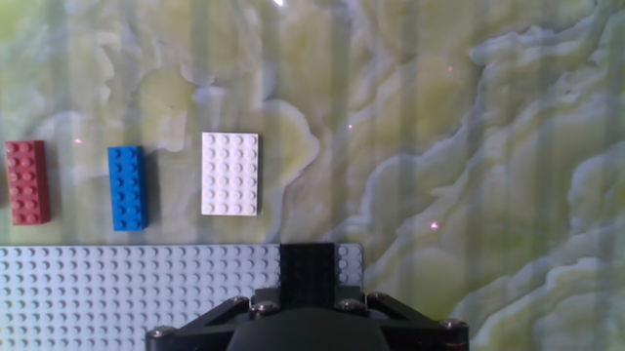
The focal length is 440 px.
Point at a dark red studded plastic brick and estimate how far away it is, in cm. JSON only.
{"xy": [27, 182], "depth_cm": 24.7}
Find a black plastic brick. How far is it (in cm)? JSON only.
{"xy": [308, 273], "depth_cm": 24.7}
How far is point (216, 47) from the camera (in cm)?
25.1
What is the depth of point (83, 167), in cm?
25.6
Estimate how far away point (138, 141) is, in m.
0.255
